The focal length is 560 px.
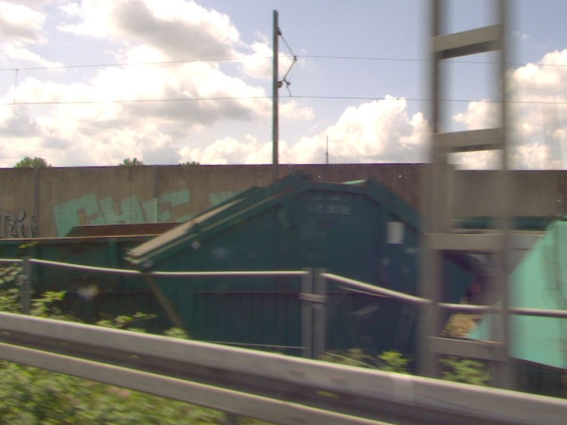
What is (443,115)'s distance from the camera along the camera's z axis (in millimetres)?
2253

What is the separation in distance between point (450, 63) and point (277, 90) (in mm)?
14486

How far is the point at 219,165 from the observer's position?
2482 centimetres

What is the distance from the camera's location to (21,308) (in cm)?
691

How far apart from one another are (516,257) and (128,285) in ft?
18.5

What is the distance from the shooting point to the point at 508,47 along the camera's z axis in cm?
202

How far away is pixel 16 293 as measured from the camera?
700 centimetres

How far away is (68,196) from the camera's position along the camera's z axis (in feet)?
88.7

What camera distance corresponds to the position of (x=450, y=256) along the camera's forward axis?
2.17 meters

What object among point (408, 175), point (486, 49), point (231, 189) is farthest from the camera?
point (231, 189)

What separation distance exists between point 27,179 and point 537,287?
90.6ft

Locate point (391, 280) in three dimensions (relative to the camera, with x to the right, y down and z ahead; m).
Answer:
(1.07, 0.65, 5.42)

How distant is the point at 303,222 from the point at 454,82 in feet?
10.3

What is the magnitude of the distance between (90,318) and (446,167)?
5911mm

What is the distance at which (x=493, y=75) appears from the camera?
203cm

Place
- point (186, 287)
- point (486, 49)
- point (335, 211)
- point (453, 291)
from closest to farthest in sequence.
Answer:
point (486, 49), point (186, 287), point (335, 211), point (453, 291)

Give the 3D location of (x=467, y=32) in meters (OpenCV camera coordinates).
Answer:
(0.73, -0.69, 2.11)

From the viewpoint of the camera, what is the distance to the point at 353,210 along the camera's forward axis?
5386mm

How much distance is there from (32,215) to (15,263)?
2312 cm

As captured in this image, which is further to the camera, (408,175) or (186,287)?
(408,175)

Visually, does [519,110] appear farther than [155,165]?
No

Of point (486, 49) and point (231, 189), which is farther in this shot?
point (231, 189)

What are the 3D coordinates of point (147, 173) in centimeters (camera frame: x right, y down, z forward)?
(-584, -165, 2571)
